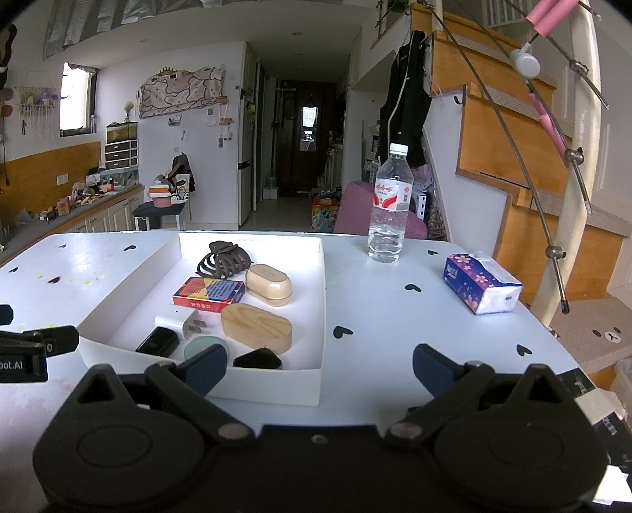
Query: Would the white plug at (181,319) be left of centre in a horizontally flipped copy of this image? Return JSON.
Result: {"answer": "no"}
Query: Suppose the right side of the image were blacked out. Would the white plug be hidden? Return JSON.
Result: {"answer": "no"}
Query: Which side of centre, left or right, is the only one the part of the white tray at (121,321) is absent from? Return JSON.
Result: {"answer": "right"}
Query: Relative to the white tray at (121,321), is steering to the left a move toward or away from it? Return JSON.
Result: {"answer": "toward"}
